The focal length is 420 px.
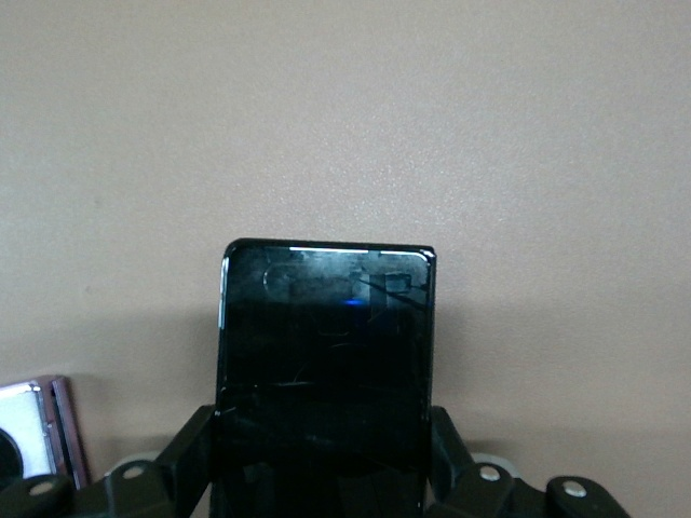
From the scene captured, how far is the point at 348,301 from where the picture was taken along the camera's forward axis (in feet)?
0.440

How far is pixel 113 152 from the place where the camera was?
5.87 inches

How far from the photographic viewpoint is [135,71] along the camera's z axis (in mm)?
149

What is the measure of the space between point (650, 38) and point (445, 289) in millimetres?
115

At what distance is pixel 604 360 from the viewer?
146mm

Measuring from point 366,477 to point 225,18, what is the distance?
0.165 metres

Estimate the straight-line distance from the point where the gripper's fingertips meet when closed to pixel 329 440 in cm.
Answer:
3.1

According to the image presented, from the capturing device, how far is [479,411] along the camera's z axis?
147 millimetres

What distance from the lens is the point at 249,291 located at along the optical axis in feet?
0.440

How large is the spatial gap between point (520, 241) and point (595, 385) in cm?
5.7

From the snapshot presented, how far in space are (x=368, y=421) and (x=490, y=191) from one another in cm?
8.9

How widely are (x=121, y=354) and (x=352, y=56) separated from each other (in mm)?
135

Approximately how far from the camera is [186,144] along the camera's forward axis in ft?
0.488

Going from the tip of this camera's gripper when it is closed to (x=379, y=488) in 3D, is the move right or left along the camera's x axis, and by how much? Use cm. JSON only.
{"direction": "right", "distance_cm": 2.0}

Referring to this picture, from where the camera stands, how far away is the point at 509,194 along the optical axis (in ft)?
0.483

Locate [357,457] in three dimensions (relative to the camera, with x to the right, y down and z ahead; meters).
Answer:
(0.003, 0.062, 0.134)

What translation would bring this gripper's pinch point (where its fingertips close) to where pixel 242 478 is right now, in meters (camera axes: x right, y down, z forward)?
(-0.024, 0.007, -0.030)

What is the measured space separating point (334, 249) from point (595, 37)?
0.395 feet

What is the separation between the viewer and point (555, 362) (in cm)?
14.7

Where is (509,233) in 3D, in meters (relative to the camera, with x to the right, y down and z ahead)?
(0.056, -0.011, 0.147)

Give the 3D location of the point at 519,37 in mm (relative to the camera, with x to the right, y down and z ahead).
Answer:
(61, -81, 148)
